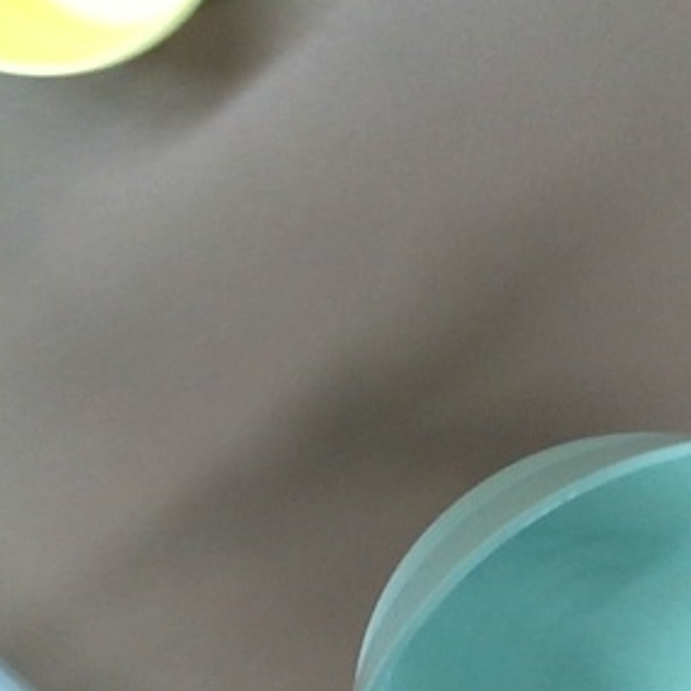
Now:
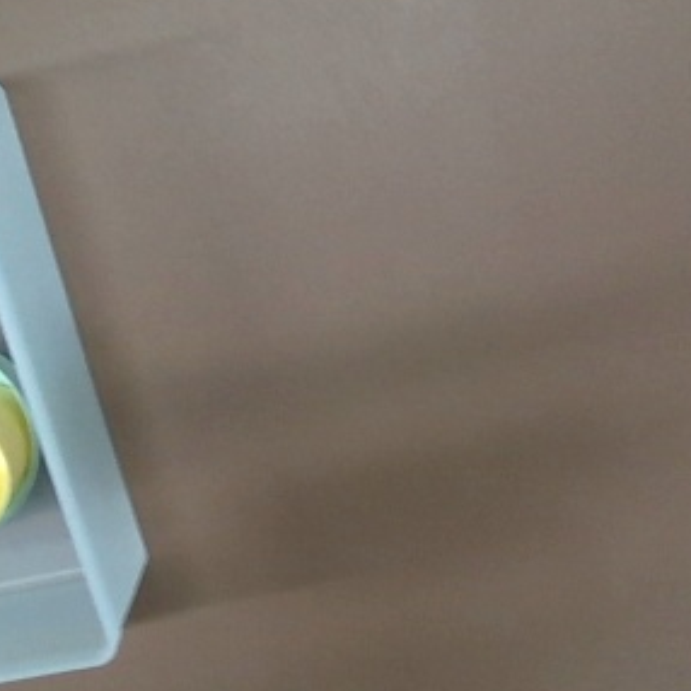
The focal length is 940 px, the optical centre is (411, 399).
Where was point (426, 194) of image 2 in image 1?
out of view
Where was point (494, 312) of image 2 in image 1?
[555, 143]
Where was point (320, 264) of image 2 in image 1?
[191, 199]
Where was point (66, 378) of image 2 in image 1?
out of view
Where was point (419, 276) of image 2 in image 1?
[386, 137]
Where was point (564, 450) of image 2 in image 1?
out of view
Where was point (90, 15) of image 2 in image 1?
out of view
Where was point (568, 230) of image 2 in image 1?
out of view
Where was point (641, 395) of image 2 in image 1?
out of view
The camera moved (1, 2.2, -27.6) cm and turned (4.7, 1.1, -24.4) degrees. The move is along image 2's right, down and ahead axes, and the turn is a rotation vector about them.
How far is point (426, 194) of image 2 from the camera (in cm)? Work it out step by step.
In image 1: out of view, so can't triangulate
Depth: about 53.5 cm
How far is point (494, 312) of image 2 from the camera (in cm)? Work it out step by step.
In image 1: (555, 143)
Lens distortion: small
Without the rotation = (555, 143) rotated by (-4.7, -1.1, 24.4) degrees = (610, 299)
Disparity in x = 610 - 494 = 116 px
Pixels from centre = 610 - 411 = 199 px
Depth = (focal length * move right - pixels from centre * move ahead) / disparity = (940 * 1 - 199 * (-27.6)) / 116 = (940 - (-5492.4)) / 116 = 6432.4 / 116 = 55.5 cm
